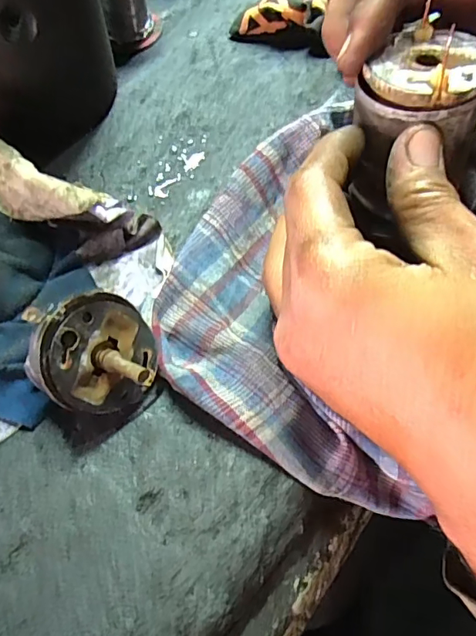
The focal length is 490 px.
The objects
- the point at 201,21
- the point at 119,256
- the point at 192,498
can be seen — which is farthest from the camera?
the point at 201,21

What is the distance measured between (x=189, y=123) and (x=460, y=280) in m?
0.223

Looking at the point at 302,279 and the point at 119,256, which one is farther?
the point at 119,256

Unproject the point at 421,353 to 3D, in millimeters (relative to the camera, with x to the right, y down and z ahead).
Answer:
(51, 10, 138)

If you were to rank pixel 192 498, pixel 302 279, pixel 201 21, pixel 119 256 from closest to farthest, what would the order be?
pixel 302 279, pixel 192 498, pixel 119 256, pixel 201 21

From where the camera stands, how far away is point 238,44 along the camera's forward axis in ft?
1.134

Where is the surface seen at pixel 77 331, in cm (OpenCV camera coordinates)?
(-6.2, 0.5, 18.8)

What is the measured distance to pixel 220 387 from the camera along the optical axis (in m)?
0.201

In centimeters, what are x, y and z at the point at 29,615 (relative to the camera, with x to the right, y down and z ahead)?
(-7.3, 10.4, 17.1)

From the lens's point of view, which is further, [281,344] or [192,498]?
[192,498]

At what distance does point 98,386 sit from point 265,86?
0.771 feet

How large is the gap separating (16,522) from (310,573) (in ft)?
0.380

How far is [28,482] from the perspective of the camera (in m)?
0.196

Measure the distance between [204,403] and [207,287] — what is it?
58 millimetres

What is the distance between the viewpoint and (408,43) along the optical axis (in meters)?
0.197

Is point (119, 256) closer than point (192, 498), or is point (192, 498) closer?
point (192, 498)

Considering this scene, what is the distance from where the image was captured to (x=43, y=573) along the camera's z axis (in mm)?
178

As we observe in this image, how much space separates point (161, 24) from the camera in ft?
1.194

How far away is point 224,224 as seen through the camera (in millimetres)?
242

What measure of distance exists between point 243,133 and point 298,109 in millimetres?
40

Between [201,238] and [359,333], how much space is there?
116mm

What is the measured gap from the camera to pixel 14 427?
0.677 ft

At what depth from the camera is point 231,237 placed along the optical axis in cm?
24.2
